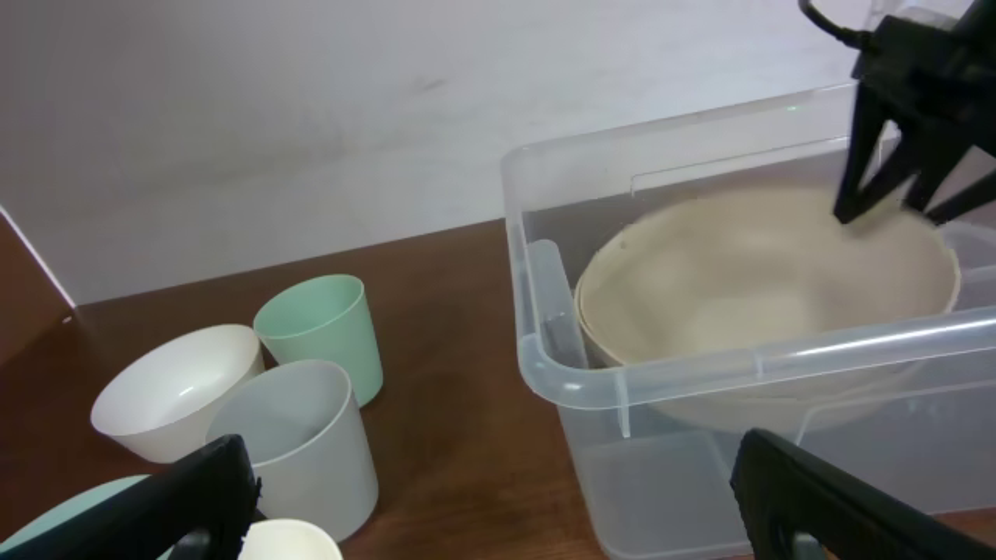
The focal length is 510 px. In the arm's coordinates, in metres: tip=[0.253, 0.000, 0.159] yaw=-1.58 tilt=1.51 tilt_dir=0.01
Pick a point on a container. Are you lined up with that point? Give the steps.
Container: pixel (908, 433)
Where the gripper would land if lowered vertically: below the image
Offset right in the image ≈ 0.141 m
Offset up in the image ≈ 0.073 m
Image right, in the arm's axes = (cos(yaw), sin(yaw)) = (cos(-1.58), sin(-1.58)) = (-0.009, -1.000)
Image up, in the arm's axes = (-sin(yaw), cos(yaw)) = (1.000, -0.009)
Move = offset right * image right + offset up * image up = 0.141 * (-0.009, -1.000) + 0.073 * (1.000, -0.009) = (0.072, -0.142) m
Target = tip + move = (0.253, 0.000) + (0.072, -0.142) = (0.325, -0.142) m
Distance to move = sqrt(0.072^2 + (-0.142)^2) = 0.159 m
Lined up (within 0.02 m)? 0.159 >= 0.02, so no
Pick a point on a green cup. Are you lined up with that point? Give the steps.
Green cup: pixel (336, 336)
Where the gripper would land if lowered vertically: below the image
Offset right in the image ≈ -0.127 m
Offset up in the image ≈ 0.201 m
Image right, in the arm's axes = (cos(yaw), sin(yaw)) = (cos(-1.58), sin(-1.58)) = (-0.009, -1.000)
Image up, in the arm's axes = (-sin(yaw), cos(yaw)) = (1.000, -0.009)
Move = offset right * image right + offset up * image up = -0.127 * (-0.009, -1.000) + 0.201 * (1.000, -0.009) = (0.202, 0.125) m
Target = tip + move = (0.253, 0.000) + (0.202, 0.125) = (0.455, 0.125) m
Distance to move = sqrt(0.202^2 + 0.125^2) = 0.238 m
Lined up (within 0.02 m)? 0.238 >= 0.02, so no
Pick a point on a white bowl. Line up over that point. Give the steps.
White bowl: pixel (157, 405)
Where the gripper would land if lowered vertically: below the image
Offset right in the image ≈ -0.306 m
Offset up in the image ≈ 0.228 m
Image right, in the arm's axes = (cos(yaw), sin(yaw)) = (cos(-1.58), sin(-1.58)) = (-0.009, -1.000)
Image up, in the arm's axes = (-sin(yaw), cos(yaw)) = (1.000, -0.009)
Move = offset right * image right + offset up * image up = -0.306 * (-0.009, -1.000) + 0.228 * (1.000, -0.009) = (0.231, 0.304) m
Target = tip + move = (0.253, 0.000) + (0.231, 0.304) = (0.484, 0.304) m
Distance to move = sqrt(0.231^2 + 0.304^2) = 0.382 m
Lined up already (within 0.02 m)? 0.382 >= 0.02, so no
